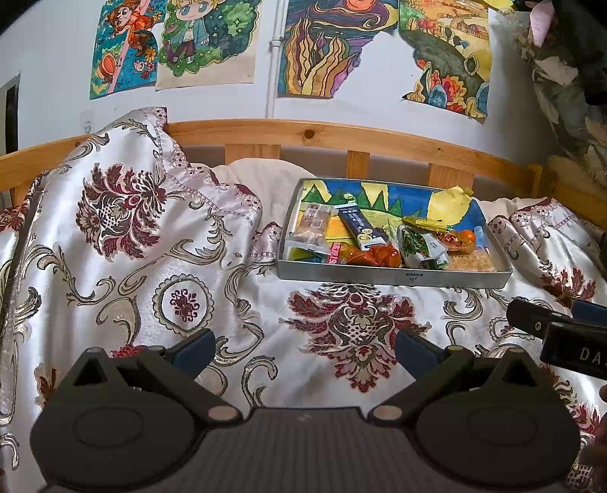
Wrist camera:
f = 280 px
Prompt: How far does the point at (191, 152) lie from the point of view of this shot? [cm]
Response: 55.9

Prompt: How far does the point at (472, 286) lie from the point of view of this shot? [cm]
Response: 36.0

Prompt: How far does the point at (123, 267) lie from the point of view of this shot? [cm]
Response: 28.8

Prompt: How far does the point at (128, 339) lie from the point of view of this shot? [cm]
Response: 19.5

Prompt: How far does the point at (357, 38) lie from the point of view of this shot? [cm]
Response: 48.3

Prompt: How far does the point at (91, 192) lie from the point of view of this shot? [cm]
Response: 29.0

